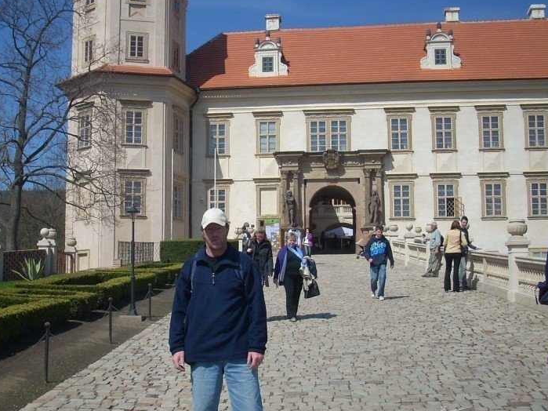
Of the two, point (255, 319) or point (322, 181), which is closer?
point (255, 319)

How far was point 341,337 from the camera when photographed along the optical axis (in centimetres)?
1101

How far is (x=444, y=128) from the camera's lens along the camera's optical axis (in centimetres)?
3937

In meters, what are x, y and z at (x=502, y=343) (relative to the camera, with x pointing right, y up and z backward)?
(3.52, -2.12, -10.15)

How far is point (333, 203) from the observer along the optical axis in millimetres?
60426

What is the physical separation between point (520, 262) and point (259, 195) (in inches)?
1002

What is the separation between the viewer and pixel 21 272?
862 inches

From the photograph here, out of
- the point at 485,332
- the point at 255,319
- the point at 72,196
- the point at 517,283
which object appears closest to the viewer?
the point at 255,319

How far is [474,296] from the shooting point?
54.5ft

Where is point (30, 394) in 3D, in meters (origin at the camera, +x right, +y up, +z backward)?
(-2.98, -2.31, -7.89)

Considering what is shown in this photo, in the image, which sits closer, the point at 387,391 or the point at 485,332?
the point at 387,391

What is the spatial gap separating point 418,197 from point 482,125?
228 inches

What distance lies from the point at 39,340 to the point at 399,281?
1306cm

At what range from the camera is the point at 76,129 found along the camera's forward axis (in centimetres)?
3352

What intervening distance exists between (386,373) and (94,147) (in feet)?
91.1

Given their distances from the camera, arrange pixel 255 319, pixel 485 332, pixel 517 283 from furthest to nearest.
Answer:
pixel 517 283 → pixel 485 332 → pixel 255 319

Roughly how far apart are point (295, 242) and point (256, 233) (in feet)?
7.79

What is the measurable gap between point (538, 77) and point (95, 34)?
2567 centimetres

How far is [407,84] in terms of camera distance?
129 feet

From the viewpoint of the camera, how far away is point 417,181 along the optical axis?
3895 centimetres

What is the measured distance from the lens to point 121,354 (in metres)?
10.3

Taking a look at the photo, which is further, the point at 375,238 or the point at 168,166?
the point at 168,166

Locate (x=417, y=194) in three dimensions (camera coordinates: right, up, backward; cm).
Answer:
(849, 67, -3885)
